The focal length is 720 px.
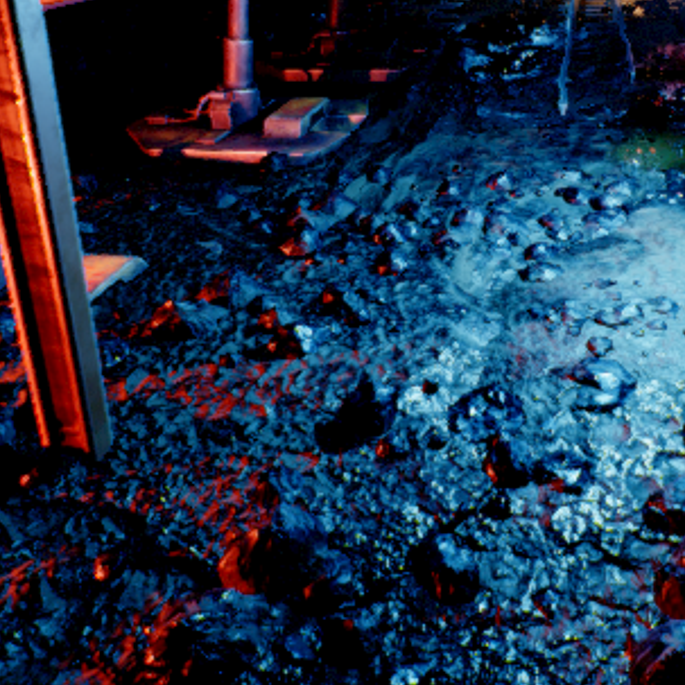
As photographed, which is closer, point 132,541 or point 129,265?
point 132,541

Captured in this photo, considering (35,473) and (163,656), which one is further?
(35,473)

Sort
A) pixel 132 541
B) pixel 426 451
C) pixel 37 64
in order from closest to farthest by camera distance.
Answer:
pixel 37 64, pixel 132 541, pixel 426 451

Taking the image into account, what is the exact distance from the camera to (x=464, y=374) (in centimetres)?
358

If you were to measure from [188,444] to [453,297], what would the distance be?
1.67m

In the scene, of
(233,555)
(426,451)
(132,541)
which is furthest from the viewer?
(426,451)

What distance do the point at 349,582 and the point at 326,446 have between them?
648mm

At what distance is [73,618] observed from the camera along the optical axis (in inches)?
107

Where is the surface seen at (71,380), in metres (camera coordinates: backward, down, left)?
(-3.02, 0.10, 0.96)

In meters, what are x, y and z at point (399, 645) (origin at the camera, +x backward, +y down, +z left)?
(-2.51, 0.92, -0.21)

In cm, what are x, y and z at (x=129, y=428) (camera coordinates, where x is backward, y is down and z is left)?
(-337, 31, 84)

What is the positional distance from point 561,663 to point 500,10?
44.3 feet

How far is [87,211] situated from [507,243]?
9.54 feet

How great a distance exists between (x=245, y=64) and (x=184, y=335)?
376 centimetres

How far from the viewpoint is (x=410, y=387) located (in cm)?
346

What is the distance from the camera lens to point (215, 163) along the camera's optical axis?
6.25 meters

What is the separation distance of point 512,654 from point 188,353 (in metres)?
2.06

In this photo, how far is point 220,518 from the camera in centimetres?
296

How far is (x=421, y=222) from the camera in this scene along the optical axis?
5.17 meters

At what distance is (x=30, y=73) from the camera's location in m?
2.32

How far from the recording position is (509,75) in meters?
8.70

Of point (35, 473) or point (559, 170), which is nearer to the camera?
point (35, 473)

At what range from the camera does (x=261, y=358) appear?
371 centimetres
